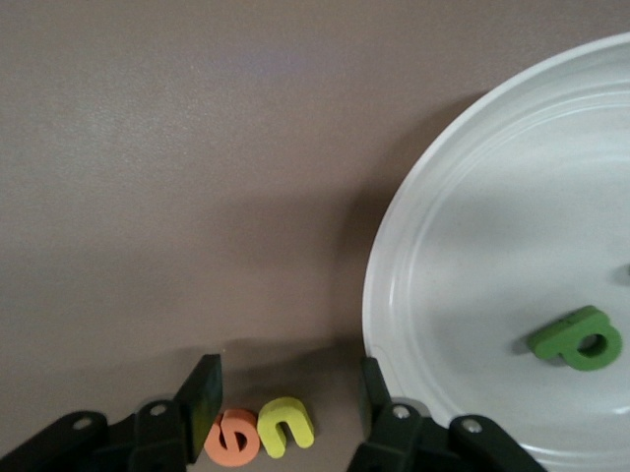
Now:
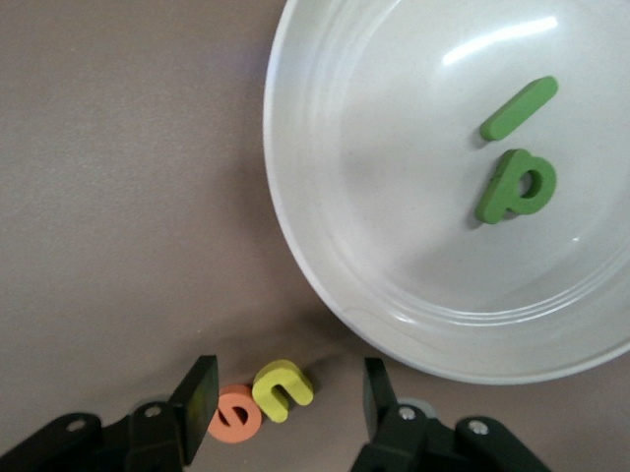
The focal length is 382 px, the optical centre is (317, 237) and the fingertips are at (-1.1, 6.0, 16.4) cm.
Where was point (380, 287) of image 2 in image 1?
[407, 344]
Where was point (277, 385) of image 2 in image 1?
[282, 422]
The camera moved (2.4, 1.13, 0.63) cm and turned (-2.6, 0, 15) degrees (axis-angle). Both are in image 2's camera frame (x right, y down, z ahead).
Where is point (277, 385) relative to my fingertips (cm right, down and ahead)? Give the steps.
In image 1: (282, 422)
Lens distortion: small
Without the rotation = (282, 422) rotated by (2.6, 0, -15) degrees = (329, 404)
Parallax in x = 329 - 277 = 52 px
Pixels from centre = 329 - 317 = 12 px
Depth = (focal length · move right - pixels from centre · move ahead) / parallax = (382 · 2.4 - 12 · 0.63) / 52 = (916.8 - 7.56) / 52 = 909.24 / 52 = 17.5 cm
Right of the camera = (x - centre x) · depth / focal length = (277 - 317) · 17.5 / 382 = -1.8 cm
Down from the camera = (y - centre y) · depth / focal length = (385 - 237) · 17.5 / 382 = 6.8 cm
Offset = (right, down, depth) - fingertips = (-1.8, 6.8, 17.5) - (-1.1, 6.0, 16.4) = (-0.7, 0.8, 1.1) cm
Between the fingers? maybe
